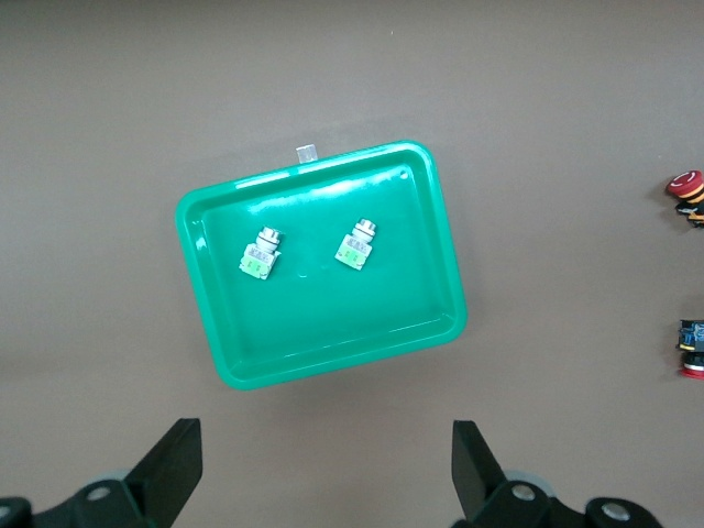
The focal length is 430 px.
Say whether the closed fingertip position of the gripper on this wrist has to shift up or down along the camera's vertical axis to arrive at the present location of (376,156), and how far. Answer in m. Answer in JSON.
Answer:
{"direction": "up", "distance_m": 0.202}

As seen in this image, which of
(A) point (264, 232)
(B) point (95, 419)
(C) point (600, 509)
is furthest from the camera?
(B) point (95, 419)

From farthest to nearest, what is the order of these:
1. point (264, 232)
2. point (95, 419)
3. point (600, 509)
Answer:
point (95, 419) > point (264, 232) > point (600, 509)

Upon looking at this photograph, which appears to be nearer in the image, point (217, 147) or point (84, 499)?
point (84, 499)

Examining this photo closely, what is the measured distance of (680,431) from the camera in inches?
23.80

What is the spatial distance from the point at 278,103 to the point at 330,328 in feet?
0.987

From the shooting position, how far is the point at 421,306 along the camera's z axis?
1.892ft

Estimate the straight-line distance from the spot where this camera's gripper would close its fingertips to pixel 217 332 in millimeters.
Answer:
416

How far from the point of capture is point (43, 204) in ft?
1.800

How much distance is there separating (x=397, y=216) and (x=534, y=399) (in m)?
0.320

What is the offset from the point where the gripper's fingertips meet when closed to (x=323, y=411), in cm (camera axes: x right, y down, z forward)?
(-3.3, 13.5, 42.2)

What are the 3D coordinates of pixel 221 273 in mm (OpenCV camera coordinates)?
(-177, 6, 565)

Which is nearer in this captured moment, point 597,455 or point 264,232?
point 264,232

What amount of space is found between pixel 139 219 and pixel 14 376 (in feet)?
0.898

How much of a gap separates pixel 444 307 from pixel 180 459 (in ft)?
1.549

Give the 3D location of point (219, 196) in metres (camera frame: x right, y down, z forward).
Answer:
(-0.169, -0.090, 0.530)

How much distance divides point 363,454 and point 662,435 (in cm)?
42.9

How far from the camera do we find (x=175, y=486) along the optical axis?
0.420 ft

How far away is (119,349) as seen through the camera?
57.0 cm

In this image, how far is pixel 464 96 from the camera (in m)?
0.552

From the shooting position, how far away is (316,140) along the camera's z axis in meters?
0.552

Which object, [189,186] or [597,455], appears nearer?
[189,186]

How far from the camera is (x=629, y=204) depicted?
0.572 metres

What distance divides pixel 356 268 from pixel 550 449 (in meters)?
0.377

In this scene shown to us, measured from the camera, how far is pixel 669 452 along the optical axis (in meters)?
0.607

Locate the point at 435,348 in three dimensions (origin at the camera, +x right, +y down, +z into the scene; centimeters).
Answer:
(10.9, 10.8, 58.2)

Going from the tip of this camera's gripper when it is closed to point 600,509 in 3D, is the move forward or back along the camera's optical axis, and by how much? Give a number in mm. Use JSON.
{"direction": "back", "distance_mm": 68}
